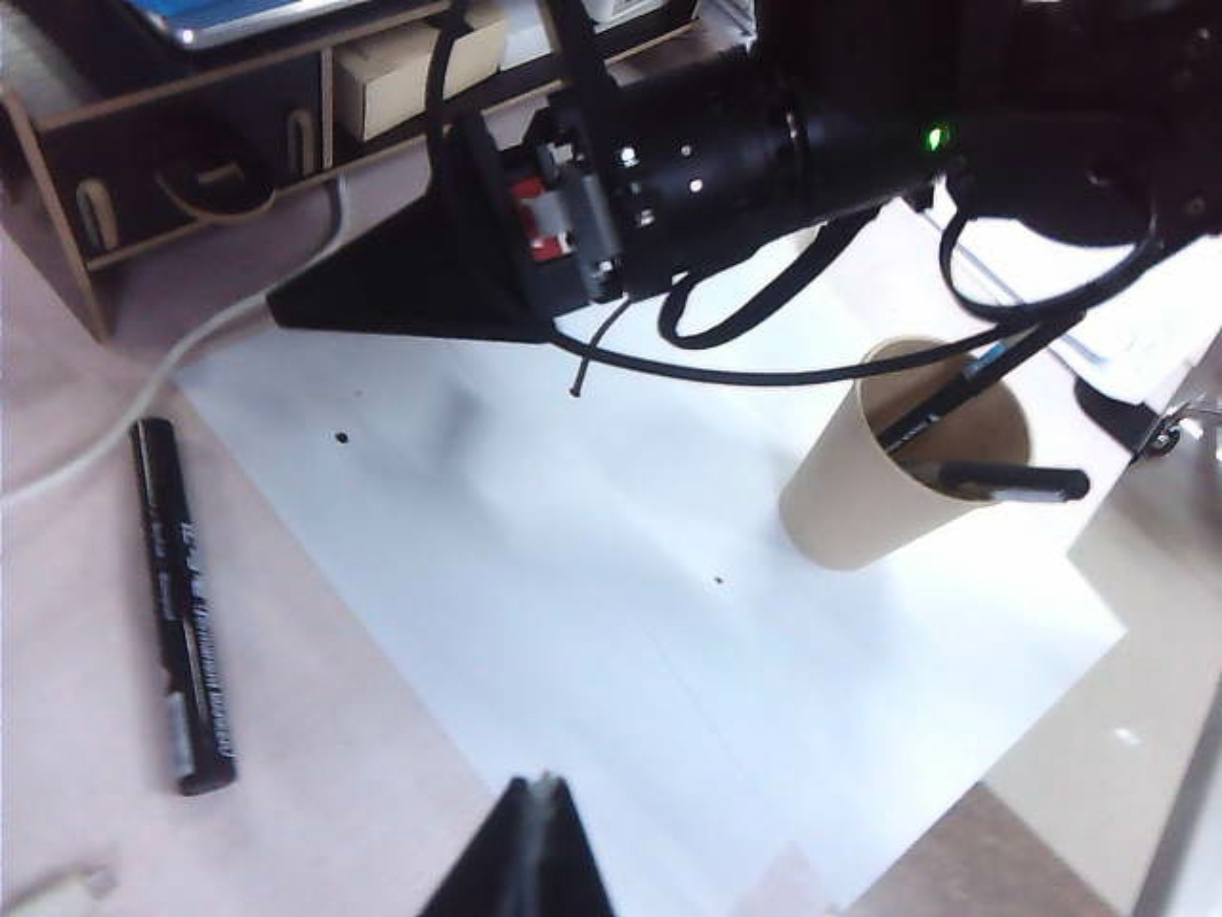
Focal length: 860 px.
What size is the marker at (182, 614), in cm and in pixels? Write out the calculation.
True size ≈ 13.9 cm
Edge pixels: (155, 419), (208, 790)
Apparent size = √((208 − 155)² + (790 − 419)²) = 375 px
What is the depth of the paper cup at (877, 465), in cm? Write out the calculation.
True size ≈ 10.8 cm
Edge pixels: (782, 512), (1015, 398)
Apparent size = √((1015 − 782)² + (512 − 398)²) = 259 px
Distance = focal length × true size ÷ apparent size = 860 × 10.8 ÷ 259 = 35.9 cm
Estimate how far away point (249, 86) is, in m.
0.310
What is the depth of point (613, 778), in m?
0.324
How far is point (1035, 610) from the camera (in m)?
0.415
